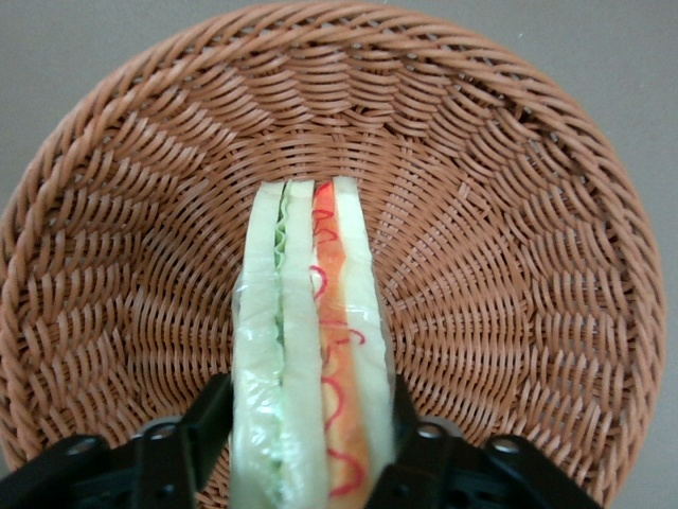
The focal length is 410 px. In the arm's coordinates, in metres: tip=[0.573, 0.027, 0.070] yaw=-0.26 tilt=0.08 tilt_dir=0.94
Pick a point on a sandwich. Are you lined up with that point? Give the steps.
Sandwich: at (309, 351)
Spot straight below the gripper: (311, 391)
Error right in the picture ~ 0.001 m
Error up in the picture ~ 0.024 m
Picture right, in the arm's axes = (cos(yaw), sin(yaw)) = (cos(-0.26), sin(-0.26)) = (0.966, -0.257)
Picture up, in the arm's axes = (-sin(yaw), cos(yaw)) = (0.257, 0.966)
Move = error right * picture right + error up * picture up = 0.001 * (0.966, -0.257) + 0.024 * (0.257, 0.966) = (0.007, 0.023) m
New position = tip + move = (0.573, 0.027) + (0.007, 0.023) = (0.580, 0.050) m
Length of the move = sqrt(0.007**2 + 0.023**2) = 0.024 m
Lined up (within 0.02 m)? 0.024 >= 0.02, so no
